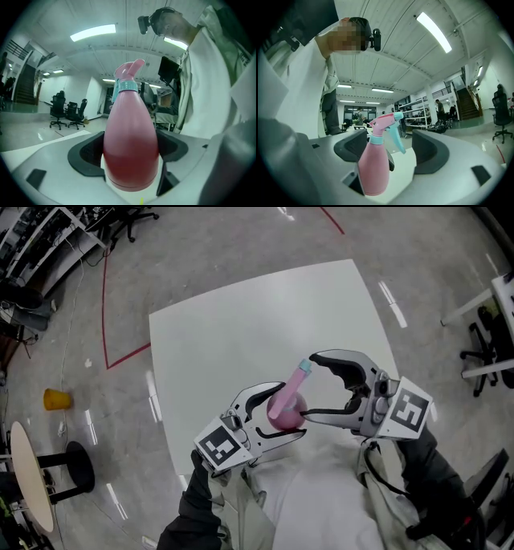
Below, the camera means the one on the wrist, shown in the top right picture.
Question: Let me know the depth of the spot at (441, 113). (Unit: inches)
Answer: around 75.8 inches

